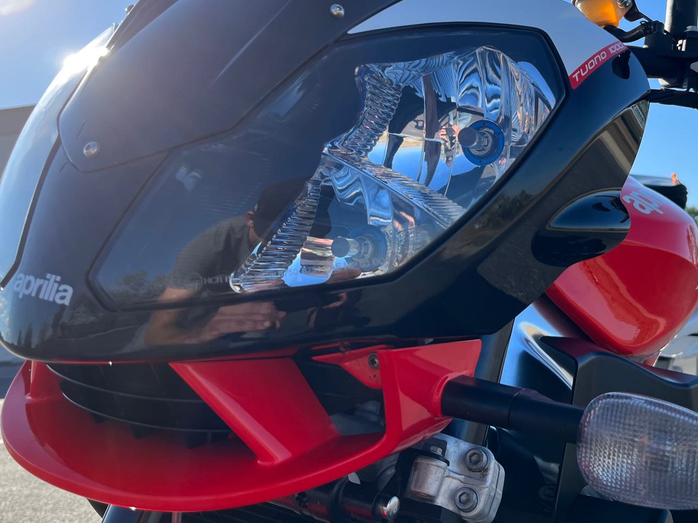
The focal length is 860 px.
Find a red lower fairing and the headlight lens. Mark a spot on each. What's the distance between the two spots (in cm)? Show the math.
Red lower fairing: at (256, 438), depth ≈ 41.6 cm
Headlight lens: at (338, 168), depth ≈ 41.8 cm
Offset in the image plane ≈ 13.7 cm
Depth offset = 41.8 − 41.6 = 0.2 cm
Distance = √(offset in the image plane² + depth offset²) = √(13.7² + 0.2²) = 13.7 cm
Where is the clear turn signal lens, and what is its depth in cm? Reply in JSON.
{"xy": [657, 453], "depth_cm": 38.8}
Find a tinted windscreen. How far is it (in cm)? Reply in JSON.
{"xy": [266, 6], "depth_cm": 46.2}
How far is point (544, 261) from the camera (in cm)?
46.6
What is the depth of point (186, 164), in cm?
40.1
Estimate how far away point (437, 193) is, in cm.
43.0
